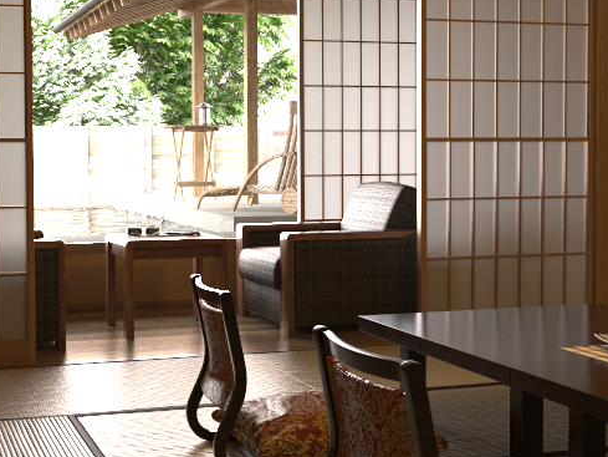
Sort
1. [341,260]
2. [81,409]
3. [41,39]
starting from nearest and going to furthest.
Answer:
[81,409] → [341,260] → [41,39]

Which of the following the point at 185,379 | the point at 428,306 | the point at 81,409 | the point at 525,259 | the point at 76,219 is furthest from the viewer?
the point at 76,219

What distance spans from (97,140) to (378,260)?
746 cm

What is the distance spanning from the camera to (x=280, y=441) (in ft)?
10.4

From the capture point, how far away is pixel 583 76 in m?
8.83

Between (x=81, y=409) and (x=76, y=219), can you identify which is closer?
(x=81, y=409)

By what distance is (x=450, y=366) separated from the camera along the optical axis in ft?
16.1

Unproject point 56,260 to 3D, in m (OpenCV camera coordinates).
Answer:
(-1.18, 0.15, 5.19)

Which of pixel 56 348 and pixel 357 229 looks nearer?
pixel 56 348

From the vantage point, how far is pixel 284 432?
126 inches

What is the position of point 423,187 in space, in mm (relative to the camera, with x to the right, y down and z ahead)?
(584, -203, 5488)

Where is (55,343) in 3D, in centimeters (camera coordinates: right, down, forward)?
(-121, 56, 531)

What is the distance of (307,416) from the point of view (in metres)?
3.28

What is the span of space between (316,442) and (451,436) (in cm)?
70

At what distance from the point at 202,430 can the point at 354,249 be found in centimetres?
231

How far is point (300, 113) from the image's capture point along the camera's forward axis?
7.01 metres

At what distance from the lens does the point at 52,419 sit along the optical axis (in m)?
3.88

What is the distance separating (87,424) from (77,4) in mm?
14606

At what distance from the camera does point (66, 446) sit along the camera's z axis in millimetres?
3517

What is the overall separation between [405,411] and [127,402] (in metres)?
2.20

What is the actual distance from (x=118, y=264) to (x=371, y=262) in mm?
1704

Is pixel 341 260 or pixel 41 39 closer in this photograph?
pixel 341 260

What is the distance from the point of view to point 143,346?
210 inches
